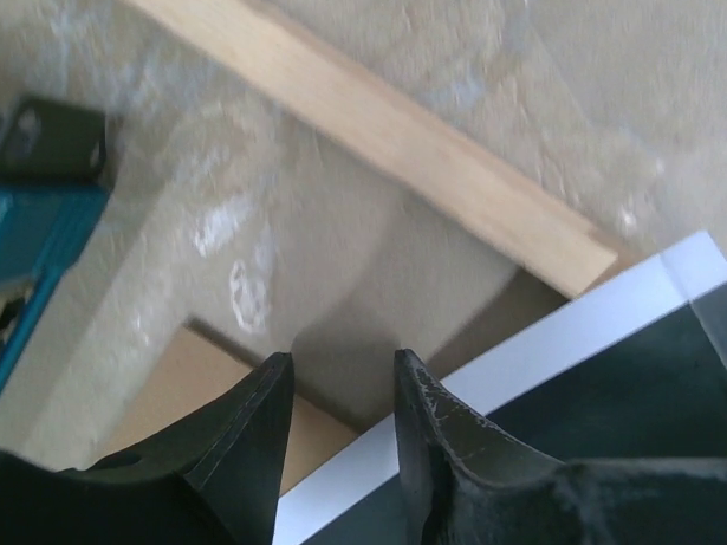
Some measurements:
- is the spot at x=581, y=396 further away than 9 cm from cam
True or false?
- true
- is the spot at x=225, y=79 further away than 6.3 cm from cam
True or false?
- true
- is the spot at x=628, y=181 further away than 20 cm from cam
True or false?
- false
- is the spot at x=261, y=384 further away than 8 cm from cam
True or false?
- true
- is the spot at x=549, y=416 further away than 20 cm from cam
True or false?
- false
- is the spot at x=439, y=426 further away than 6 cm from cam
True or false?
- true
